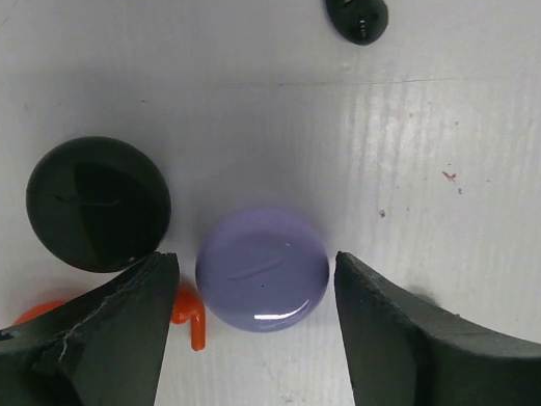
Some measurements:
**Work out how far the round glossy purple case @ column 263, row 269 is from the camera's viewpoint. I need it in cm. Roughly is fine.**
Roughly 14 cm.

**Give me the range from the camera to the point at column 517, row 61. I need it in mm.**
It's 140 mm away.

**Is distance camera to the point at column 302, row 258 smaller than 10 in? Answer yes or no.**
yes

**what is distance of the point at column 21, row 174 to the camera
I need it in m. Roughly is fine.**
Maybe 0.15 m.

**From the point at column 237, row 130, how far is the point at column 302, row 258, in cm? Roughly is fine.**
My estimate is 5 cm.

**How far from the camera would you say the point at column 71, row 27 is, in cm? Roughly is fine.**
Close to 13 cm.

